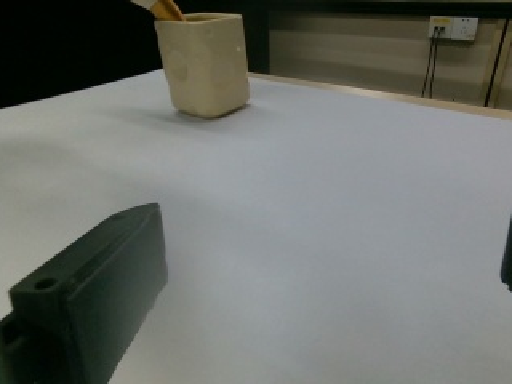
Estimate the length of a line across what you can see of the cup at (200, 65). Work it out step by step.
Physical size ≈ 10.1 cm
Opposite edges: (163, 72), (247, 58)
Size in pixels = √((247 − 163)² + (72 − 58)²) = 85 px
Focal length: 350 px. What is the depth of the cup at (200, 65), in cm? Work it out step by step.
Depth = focal length × physical size / size in pixels = 350 × 10.1 / 85 = 41.6 cm
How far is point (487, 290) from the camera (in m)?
0.184
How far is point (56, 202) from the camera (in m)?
0.273
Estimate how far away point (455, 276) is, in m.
0.194
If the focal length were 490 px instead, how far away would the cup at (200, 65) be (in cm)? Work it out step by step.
Depth = focal length × physical size / size in pixels = 490 × 10.1 / 85 = 58.2 cm
